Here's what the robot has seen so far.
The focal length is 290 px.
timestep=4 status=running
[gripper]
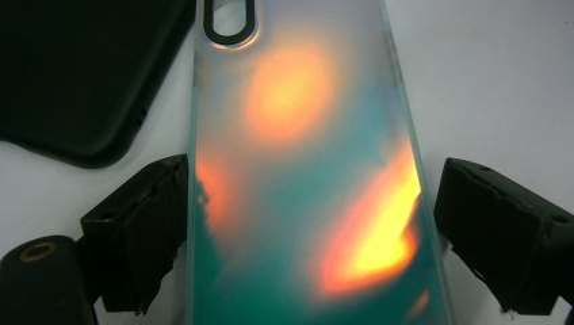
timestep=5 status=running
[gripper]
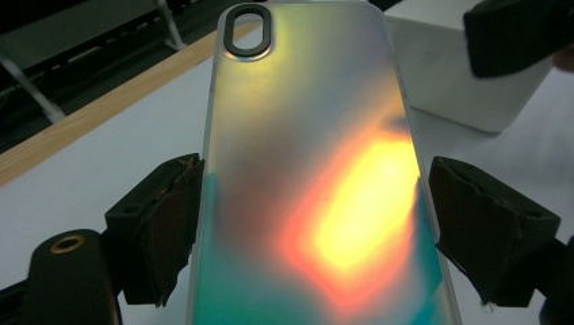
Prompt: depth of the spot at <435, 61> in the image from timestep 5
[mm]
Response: Approx. 258 mm.

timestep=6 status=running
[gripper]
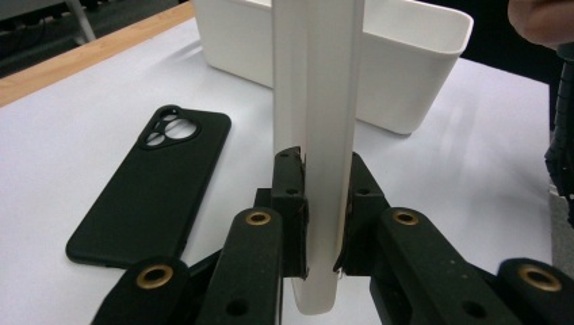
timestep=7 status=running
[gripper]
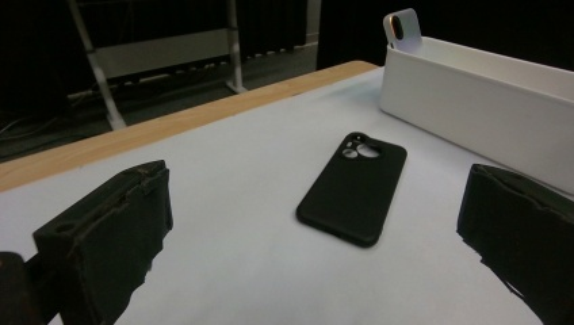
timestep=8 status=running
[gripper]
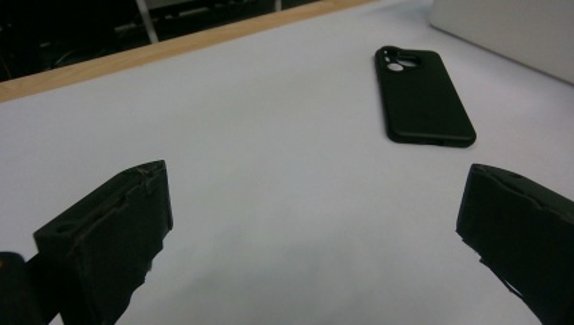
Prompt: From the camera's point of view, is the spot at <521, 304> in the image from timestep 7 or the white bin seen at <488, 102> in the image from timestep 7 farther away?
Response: The white bin seen at <488, 102> in the image from timestep 7.

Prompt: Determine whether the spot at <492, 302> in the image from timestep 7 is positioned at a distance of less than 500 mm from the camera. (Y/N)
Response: Y.

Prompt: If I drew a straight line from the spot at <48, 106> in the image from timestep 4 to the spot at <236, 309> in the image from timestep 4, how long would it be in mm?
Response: Approx. 92 mm.

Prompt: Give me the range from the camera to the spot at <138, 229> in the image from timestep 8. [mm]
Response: Approx. 73 mm.

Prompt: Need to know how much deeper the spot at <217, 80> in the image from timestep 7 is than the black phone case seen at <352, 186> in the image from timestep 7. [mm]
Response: Approx. 1790 mm.

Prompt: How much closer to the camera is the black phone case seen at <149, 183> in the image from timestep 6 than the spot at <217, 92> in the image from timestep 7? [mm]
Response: 1702 mm.

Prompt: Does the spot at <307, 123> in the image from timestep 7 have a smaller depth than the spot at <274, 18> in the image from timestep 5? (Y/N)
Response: N.

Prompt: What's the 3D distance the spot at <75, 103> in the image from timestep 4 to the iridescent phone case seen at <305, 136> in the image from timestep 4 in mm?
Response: Approx. 80 mm.

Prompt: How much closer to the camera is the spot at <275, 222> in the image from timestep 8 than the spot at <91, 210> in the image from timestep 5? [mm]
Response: 62 mm.

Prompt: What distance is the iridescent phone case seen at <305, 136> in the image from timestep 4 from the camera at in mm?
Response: Approx. 97 mm.

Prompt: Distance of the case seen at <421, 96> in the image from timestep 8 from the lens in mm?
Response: Approx. 295 mm.

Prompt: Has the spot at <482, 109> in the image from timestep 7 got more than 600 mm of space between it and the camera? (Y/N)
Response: N.

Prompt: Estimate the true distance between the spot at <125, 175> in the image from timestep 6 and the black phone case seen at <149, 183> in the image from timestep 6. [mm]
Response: Approx. 23 mm.

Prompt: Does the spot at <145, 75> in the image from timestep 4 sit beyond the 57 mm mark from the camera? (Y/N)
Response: Y.

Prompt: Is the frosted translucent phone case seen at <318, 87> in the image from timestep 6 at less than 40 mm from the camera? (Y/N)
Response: N.

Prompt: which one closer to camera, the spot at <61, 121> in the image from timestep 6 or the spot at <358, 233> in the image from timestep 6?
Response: The spot at <358, 233> in the image from timestep 6.

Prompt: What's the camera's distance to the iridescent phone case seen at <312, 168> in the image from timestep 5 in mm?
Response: Approx. 84 mm.

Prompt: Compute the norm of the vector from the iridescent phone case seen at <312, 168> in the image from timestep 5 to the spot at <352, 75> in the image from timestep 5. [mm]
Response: Approx. 38 mm.

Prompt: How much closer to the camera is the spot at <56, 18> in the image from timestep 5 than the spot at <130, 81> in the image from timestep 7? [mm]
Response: 618 mm.

